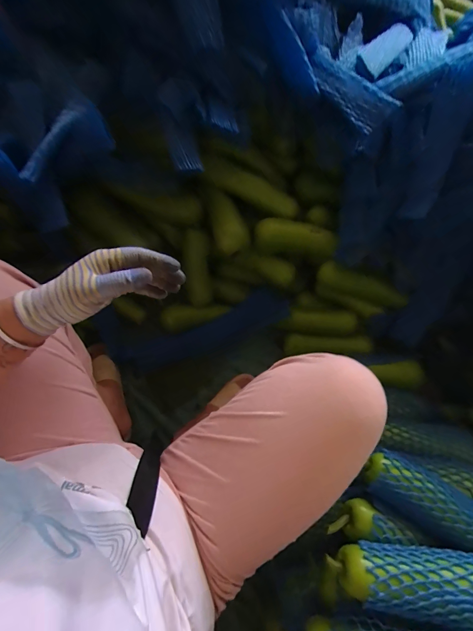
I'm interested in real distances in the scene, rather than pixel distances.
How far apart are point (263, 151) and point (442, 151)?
33.9 centimetres

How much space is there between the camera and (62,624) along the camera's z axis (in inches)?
6.57

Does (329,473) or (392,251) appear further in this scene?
(392,251)

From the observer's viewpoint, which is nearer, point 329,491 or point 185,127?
point 329,491

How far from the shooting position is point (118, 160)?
52.8 centimetres

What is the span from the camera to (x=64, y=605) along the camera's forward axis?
0.17 meters

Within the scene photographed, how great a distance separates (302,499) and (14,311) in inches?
15.57

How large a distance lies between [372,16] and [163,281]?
0.72 metres

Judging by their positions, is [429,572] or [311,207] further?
[311,207]

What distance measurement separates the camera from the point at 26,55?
1.845ft

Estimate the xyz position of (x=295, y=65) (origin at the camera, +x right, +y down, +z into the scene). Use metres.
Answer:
(0.104, -0.444, 0.538)

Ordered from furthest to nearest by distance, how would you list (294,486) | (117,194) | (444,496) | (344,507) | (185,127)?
(117,194), (185,127), (344,507), (444,496), (294,486)

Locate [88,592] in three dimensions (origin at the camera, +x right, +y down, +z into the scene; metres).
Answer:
(-0.095, 0.176, 0.193)

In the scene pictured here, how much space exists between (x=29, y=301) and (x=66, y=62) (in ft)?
1.59

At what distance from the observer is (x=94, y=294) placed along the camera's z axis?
312mm

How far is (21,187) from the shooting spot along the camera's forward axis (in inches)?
20.85

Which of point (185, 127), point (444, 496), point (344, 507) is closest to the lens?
point (444, 496)

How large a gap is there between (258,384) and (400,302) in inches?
16.28

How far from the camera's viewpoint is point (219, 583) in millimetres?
374

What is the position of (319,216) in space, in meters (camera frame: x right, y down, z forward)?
(0.177, -0.211, 0.650)

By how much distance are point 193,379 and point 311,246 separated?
0.41 m

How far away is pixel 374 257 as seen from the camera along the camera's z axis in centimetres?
61.7

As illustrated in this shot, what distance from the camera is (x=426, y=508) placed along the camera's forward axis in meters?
0.43
